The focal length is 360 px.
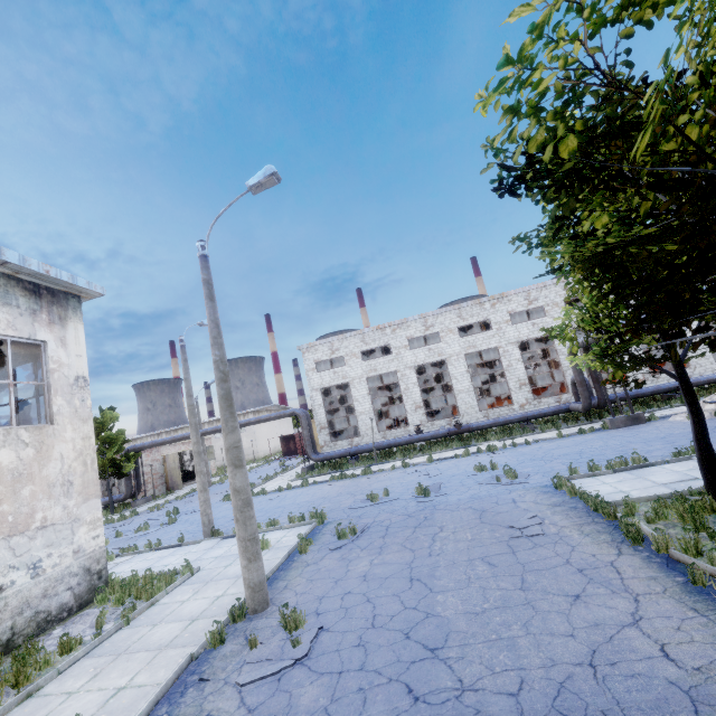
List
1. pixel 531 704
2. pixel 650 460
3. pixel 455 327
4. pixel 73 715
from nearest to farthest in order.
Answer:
1. pixel 531 704
2. pixel 73 715
3. pixel 650 460
4. pixel 455 327

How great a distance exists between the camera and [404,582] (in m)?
7.80

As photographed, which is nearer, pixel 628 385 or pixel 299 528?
pixel 628 385

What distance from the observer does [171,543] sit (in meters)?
15.9

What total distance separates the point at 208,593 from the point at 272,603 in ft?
8.22

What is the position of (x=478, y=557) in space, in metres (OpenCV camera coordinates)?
(2.75, 4.57, 8.19)

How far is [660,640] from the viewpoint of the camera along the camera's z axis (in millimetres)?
4742

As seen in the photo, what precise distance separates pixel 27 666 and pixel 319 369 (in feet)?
105

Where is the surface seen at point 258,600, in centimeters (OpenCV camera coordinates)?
(-218, 533, 788)

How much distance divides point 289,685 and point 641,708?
4.55 m

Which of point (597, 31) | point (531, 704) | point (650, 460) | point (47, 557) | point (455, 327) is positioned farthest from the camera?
point (455, 327)

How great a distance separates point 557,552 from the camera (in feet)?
25.1

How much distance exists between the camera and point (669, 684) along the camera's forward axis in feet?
13.5

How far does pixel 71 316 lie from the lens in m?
12.2

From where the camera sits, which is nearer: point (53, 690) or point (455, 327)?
point (53, 690)

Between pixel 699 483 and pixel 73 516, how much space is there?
17.8 m

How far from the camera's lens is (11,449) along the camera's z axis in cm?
959

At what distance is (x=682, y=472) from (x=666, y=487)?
132cm

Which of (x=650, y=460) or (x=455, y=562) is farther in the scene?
(x=650, y=460)

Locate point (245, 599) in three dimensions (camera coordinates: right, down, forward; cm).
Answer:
(-264, 566, 841)

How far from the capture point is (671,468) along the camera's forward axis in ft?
37.2

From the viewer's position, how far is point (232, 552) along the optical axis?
12641 millimetres

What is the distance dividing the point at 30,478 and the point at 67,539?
2122 mm
